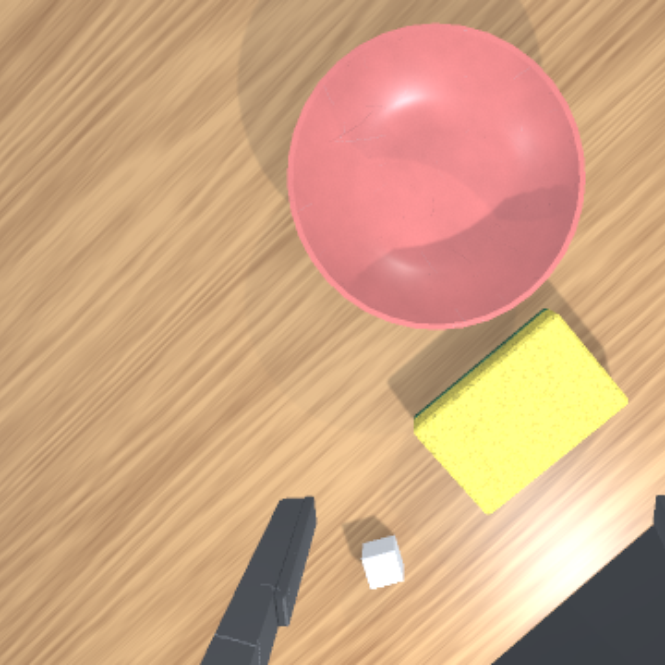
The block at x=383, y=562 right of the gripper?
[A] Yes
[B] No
B
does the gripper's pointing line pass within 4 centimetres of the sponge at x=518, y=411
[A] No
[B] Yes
A
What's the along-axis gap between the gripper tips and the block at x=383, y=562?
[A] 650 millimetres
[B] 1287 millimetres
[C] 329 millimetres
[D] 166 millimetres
D
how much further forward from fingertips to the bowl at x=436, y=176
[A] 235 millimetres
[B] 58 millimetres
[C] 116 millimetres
A
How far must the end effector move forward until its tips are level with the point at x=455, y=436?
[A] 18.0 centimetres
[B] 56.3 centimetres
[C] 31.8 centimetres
A
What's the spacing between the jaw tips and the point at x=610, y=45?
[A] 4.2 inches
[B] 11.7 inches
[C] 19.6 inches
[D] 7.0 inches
B
